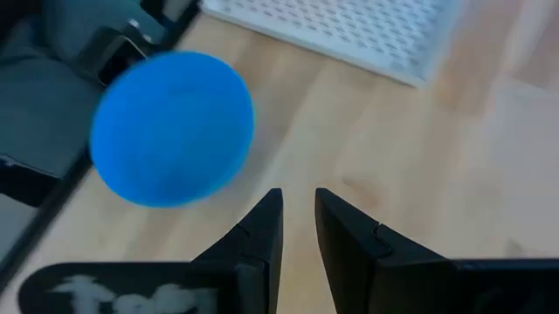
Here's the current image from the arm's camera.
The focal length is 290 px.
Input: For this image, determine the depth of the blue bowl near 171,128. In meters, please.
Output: About 0.246 m.
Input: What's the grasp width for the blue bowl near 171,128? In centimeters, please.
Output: About 11.6 cm.
